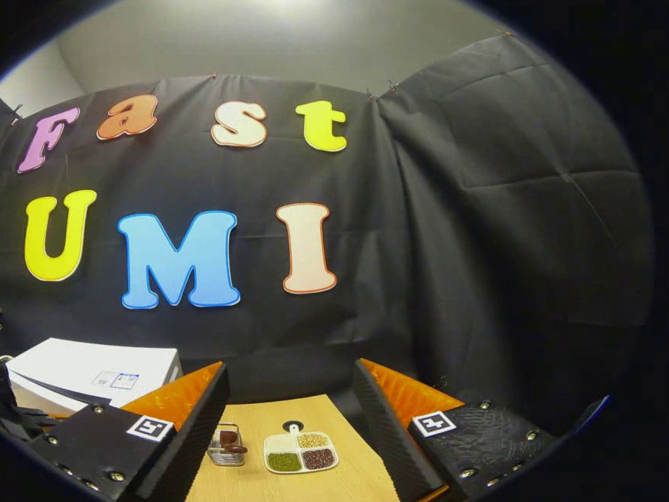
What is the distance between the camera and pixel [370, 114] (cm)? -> About 94.2 centimeters.
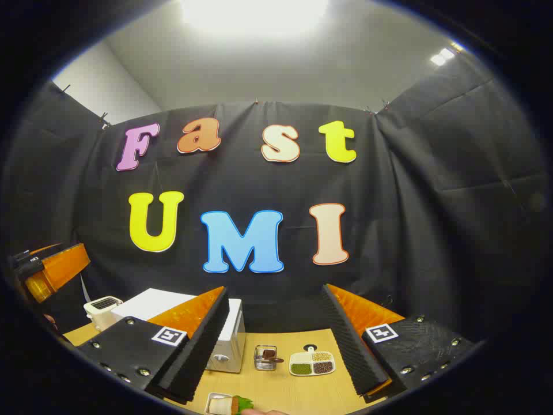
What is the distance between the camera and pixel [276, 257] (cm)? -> About 75.1 centimeters.
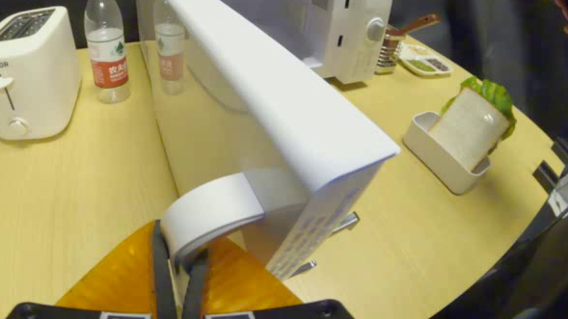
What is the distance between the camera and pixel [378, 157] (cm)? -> About 9.5 centimeters.
